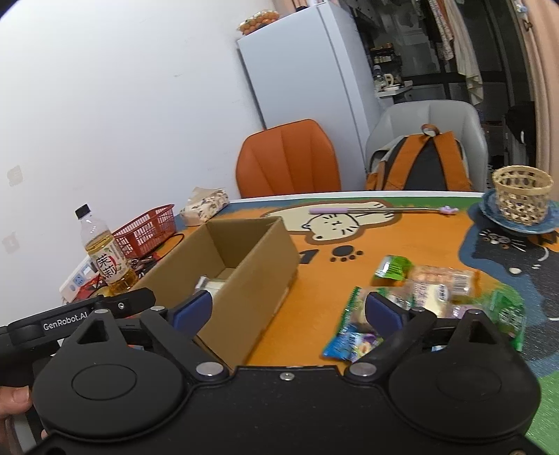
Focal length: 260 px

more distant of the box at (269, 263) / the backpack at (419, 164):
the backpack
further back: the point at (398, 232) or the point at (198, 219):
the point at (198, 219)
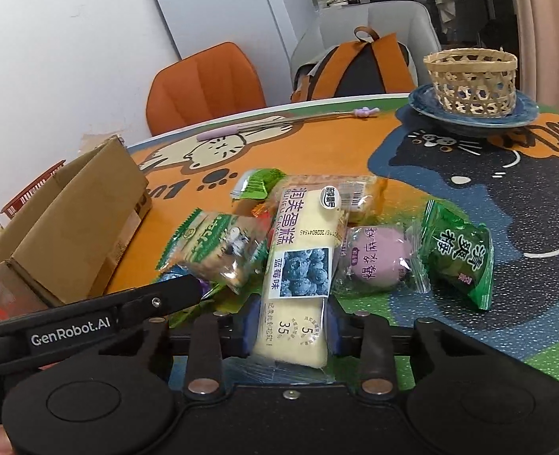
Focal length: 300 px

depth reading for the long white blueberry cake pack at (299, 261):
14.2 cm
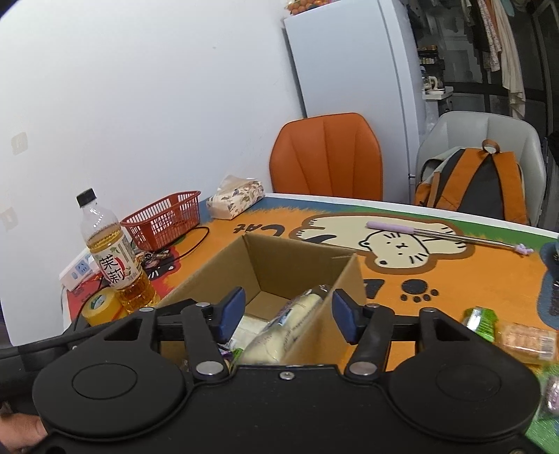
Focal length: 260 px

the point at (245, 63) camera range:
89.8 cm
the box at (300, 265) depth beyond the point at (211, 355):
23.7 cm
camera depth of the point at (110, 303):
34.5 cm
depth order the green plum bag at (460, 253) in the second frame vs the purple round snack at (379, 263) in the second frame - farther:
the purple round snack
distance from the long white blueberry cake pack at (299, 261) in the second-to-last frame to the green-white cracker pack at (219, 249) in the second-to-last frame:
6.4 cm
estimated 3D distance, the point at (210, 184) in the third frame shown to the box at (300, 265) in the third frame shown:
69.5 cm
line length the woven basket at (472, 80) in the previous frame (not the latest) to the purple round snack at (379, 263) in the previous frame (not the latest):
21.7 cm
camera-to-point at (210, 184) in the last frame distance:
89.6 cm
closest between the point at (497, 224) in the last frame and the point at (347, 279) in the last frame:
the point at (347, 279) in the last frame
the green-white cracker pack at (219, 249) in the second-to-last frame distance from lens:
18.5 cm
